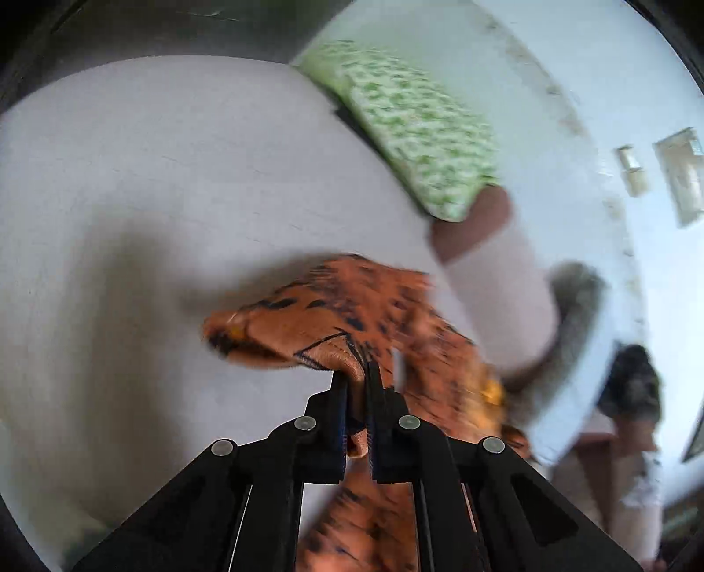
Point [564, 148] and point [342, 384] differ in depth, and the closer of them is point [342, 384].
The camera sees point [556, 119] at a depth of fifty-three centimetres.
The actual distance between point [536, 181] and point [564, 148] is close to sixteen centimetres.
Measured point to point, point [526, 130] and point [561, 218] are thirty-one centimetres apart.
